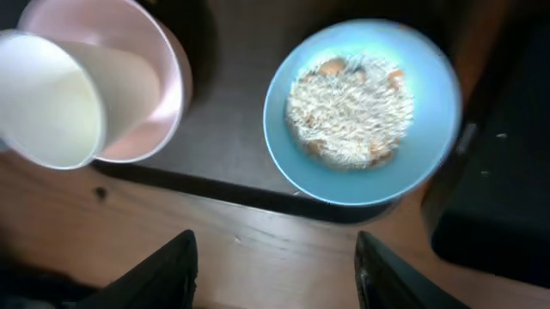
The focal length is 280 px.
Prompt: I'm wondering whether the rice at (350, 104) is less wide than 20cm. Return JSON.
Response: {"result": true}

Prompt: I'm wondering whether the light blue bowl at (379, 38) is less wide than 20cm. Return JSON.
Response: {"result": true}

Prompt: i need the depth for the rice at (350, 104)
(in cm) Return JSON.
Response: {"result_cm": 21.2}

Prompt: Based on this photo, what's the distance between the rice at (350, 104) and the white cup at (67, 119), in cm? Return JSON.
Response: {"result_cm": 18.9}

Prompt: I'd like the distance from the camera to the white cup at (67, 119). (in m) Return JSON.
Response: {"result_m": 0.167}

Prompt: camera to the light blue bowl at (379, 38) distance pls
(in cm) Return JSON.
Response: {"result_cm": 17.0}

